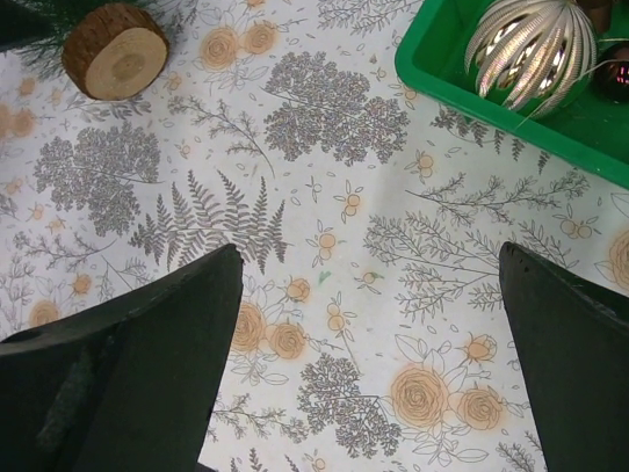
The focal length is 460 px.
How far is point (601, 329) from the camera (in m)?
0.083
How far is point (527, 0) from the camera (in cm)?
24.8
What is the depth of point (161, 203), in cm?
39.6
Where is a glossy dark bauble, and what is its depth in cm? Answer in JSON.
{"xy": [626, 80], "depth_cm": 26.8}
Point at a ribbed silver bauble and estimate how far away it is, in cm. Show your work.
Position in the image: (533, 43)
Edges: (478, 26), (589, 75)
Apparent size = sqrt((589 - 478)^2 + (75 - 26)^2) = 121 px
Actual size: about 6.7 cm
Depth = focal length * actual size / apparent size = 460 * 6.7 / 121 = 25.5 cm
